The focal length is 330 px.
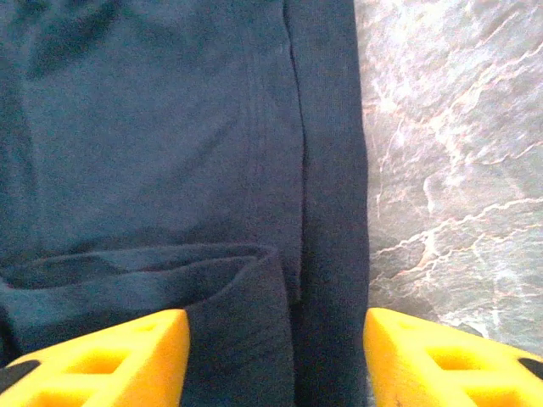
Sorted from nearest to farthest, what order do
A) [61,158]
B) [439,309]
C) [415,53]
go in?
[439,309] → [415,53] → [61,158]

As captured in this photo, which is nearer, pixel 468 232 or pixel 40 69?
pixel 468 232

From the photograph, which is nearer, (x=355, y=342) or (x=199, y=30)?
(x=355, y=342)

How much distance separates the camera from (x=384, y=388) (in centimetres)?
8.0

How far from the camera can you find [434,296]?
0.383 ft

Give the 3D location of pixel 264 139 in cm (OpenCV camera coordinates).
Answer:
(-0.4, -2.6, 13.8)

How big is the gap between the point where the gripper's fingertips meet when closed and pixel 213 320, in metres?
0.023

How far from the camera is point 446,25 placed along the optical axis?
0.135 m

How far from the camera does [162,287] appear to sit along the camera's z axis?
12.9cm

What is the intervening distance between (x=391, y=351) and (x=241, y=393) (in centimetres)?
5.4

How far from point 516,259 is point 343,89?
0.089 metres

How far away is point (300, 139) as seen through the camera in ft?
0.441

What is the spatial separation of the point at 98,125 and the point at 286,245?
0.359 feet

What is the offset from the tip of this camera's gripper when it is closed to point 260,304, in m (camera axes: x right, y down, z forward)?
(-0.005, -0.001, 0.016)

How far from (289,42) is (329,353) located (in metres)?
0.126

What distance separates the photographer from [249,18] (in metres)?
0.150

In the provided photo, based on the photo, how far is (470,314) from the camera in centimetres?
11.3

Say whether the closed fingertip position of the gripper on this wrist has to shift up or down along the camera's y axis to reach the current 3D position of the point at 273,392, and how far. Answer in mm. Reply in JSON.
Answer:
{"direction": "down", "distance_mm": 26}

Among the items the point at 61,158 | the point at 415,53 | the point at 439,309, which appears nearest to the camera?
the point at 439,309

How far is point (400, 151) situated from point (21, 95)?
189 mm

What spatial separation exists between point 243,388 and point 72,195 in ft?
0.386

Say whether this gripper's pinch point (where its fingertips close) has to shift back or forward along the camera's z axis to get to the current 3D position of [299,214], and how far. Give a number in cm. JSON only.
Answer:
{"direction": "forward", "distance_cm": 3.6}

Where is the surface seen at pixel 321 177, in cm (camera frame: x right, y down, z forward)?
(1.8, -0.9, 13.0)

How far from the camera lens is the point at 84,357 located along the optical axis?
2.72 inches

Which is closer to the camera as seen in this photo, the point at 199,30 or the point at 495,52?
the point at 495,52

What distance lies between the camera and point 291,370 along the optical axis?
0.109 metres

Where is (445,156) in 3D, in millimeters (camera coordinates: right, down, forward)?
(65, -17, 125)
